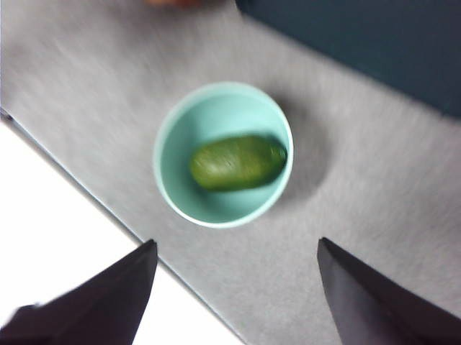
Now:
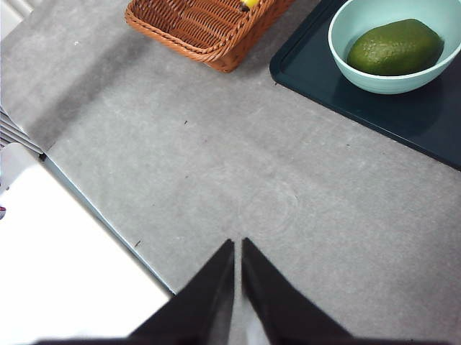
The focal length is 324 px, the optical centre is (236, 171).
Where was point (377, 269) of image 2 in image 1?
[345, 219]
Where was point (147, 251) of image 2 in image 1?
[120, 209]
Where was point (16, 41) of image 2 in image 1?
out of view
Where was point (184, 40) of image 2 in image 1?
out of view
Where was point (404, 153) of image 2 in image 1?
[379, 94]
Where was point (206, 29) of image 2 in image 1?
out of view
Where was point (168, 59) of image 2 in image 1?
out of view
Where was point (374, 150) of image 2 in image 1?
[348, 92]
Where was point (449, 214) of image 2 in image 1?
[422, 160]
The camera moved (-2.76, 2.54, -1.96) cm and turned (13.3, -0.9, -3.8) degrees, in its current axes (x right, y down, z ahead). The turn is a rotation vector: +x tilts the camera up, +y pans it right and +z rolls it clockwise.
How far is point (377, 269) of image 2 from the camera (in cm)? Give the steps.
Same point in image 1: (345, 219)
Lens distortion: small
Without the rotation = (345, 219) rotated by (-13.3, 0.9, 3.8) degrees = (352, 309)
Shift in y = 309 - 269 = 40 px
Pixels from centre = 309 - 171 = 138 px
Depth = (focal length * move down - pixels from centre * move ahead) / shift = (324 * 2.54 - 138 * (-1.96)) / 40 = (822.96 - (-270.48)) / 40 = 1093.44 / 40 = 27.3 cm
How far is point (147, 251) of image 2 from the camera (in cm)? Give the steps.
Same point in image 1: (120, 209)
Lens distortion: small
Without the rotation = (120, 209) rotated by (-13.3, 0.9, 3.8) degrees = (115, 280)
Shift in x = 115 - 147 = -32 px
Pixels from centre = 115 - 236 = -121 px
Depth = (focal length * move right - pixels from centre * move ahead) / shift = (324 * (-2.76) - (-121) * (-1.96)) / (-32) = (-894.24 - 237.16) / (-32) = -1131.4 / (-32) = 35.4 cm
